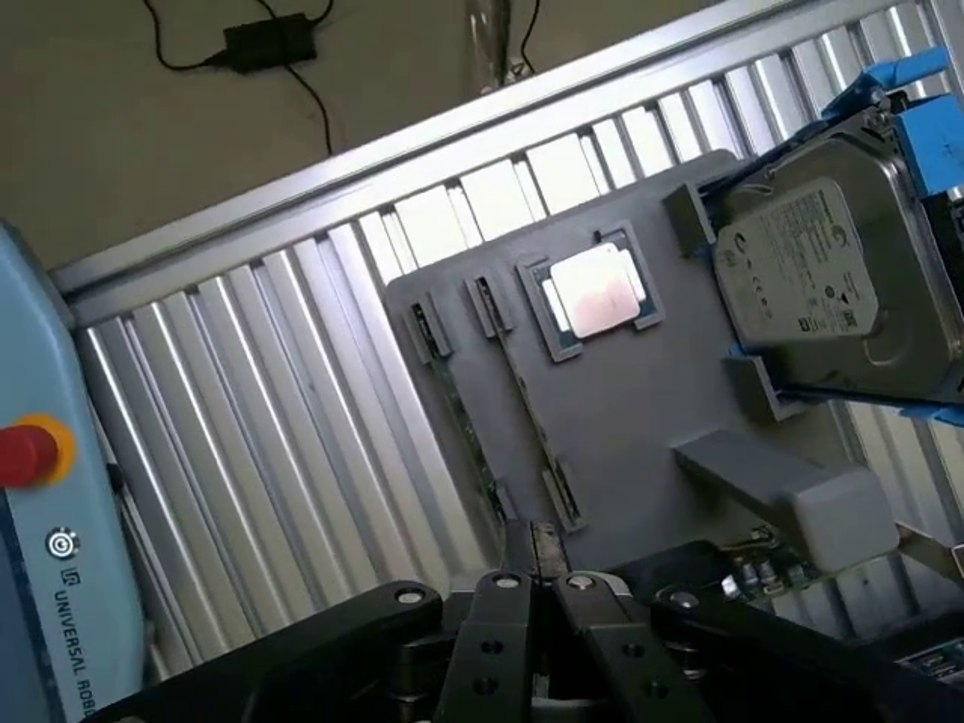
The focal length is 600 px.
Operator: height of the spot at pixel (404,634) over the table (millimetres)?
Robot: 235 mm.
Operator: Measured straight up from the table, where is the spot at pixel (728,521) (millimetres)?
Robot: 0 mm.
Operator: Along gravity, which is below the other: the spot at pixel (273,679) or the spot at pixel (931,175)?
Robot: The spot at pixel (931,175).
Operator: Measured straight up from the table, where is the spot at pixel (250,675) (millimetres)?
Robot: 254 mm.
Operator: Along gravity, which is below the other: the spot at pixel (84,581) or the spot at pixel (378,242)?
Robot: The spot at pixel (378,242).
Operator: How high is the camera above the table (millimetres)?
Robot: 332 mm.
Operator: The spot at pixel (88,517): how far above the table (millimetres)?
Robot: 43 mm.
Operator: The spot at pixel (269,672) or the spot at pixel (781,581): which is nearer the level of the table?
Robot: The spot at pixel (781,581).
